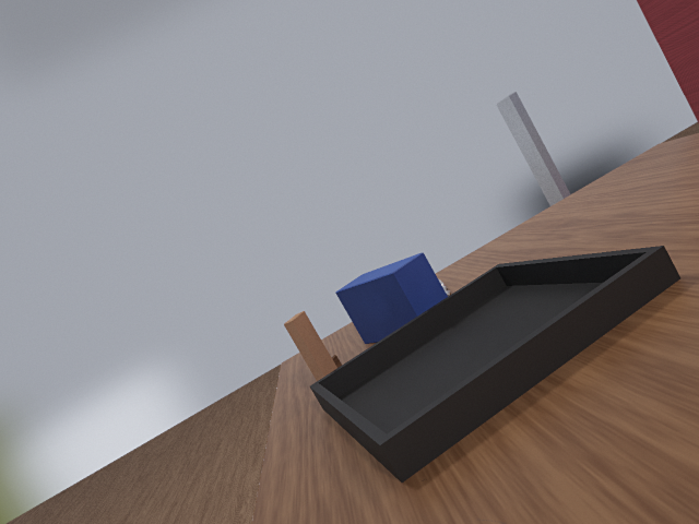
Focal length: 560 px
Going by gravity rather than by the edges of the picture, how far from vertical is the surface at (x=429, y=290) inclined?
~0°
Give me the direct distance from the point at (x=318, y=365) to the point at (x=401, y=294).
~9.7 centimeters
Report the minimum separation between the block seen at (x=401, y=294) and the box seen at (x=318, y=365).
~7.0 centimeters
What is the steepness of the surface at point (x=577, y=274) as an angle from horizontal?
~90°
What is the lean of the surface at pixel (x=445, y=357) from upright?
~90°
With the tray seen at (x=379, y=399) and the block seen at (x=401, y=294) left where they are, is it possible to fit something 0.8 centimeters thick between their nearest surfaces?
yes
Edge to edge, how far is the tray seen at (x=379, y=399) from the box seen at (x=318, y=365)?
~2.5 centimeters
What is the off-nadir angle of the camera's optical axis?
~86°
